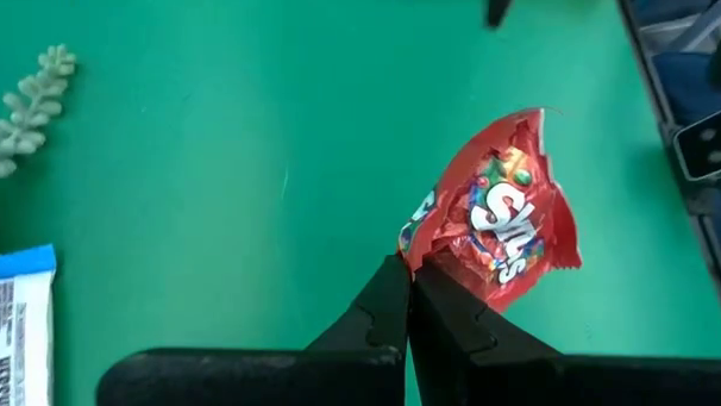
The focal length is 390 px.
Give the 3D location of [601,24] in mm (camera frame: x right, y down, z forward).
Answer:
(221, -164, 353)

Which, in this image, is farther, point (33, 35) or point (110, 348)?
point (33, 35)

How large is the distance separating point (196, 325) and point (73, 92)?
0.154 metres

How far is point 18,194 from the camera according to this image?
0.629ft

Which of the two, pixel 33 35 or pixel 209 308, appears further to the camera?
pixel 33 35

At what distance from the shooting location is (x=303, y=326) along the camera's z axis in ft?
0.648

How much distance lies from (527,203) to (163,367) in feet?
0.297

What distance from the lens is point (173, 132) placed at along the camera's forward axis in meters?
0.223

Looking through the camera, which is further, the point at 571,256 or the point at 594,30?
the point at 594,30

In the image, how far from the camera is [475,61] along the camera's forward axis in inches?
11.76

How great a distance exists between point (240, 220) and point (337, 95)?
0.106 metres

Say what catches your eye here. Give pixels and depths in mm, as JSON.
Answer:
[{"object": "shiny red candy packet", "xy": [499, 214], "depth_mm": 97}]

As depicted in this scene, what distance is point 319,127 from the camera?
24.5 cm

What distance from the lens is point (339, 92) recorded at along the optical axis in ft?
0.851

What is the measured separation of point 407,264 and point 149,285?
0.151m

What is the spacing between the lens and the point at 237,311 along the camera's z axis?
0.633 ft

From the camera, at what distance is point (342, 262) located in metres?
0.214

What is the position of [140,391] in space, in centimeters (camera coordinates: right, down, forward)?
(-2.1, 1.8, 3.6)
